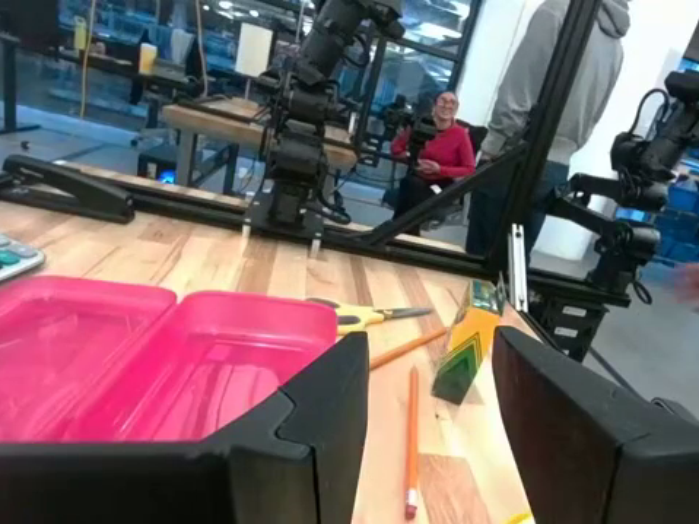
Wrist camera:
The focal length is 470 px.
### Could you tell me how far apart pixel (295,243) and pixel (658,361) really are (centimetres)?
My estimate is 286.1 centimetres.

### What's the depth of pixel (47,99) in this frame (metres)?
I'd estimate 3.452 metres.

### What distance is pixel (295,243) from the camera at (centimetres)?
Close to 75.5 centimetres.

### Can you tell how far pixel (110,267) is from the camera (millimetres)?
Its depth is about 534 millimetres.

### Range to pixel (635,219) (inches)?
It's about 33.3 inches away.

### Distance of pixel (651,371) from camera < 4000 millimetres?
yep

